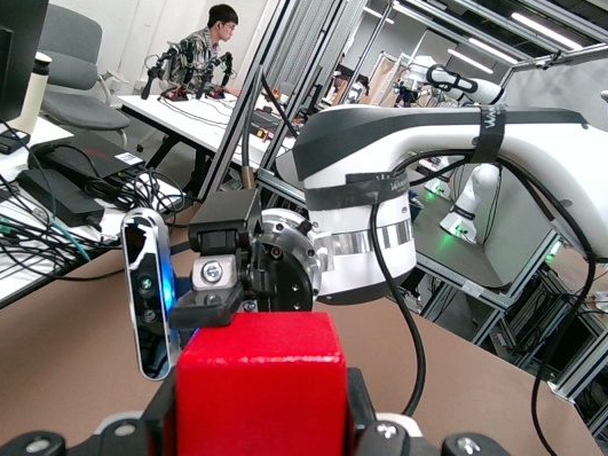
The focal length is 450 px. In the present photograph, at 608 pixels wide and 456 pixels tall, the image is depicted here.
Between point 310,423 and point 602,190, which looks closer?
point 310,423

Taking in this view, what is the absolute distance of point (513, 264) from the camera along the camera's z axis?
86.27 inches

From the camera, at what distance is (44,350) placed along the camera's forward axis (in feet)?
2.013

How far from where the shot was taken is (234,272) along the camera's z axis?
187 millimetres

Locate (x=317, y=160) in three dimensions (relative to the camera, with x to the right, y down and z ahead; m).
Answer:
(0.011, -0.053, 0.352)

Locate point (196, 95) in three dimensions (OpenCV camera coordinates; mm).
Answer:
(-683, -839, 2782)

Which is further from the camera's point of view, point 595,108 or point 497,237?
point 497,237

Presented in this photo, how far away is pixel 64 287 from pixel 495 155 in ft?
2.304

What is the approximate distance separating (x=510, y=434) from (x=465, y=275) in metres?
1.103

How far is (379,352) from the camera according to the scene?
1035 mm

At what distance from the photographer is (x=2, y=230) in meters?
0.774

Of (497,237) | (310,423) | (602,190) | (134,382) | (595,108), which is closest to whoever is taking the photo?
(310,423)

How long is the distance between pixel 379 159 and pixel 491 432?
2.828 ft

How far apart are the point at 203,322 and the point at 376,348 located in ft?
3.101

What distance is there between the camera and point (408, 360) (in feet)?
3.494

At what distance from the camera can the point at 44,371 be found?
58.5 centimetres

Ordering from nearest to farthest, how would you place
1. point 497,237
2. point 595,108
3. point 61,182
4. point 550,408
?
point 61,182 < point 550,408 < point 595,108 < point 497,237

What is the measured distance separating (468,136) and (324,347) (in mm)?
257

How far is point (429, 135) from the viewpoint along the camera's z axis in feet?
1.116

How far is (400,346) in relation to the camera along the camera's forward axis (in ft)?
3.623

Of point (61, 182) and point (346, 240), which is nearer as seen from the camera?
point (346, 240)

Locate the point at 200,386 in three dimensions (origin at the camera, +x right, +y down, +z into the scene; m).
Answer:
(-0.029, 0.045, 0.126)

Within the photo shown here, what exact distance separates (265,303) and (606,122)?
224.9 centimetres
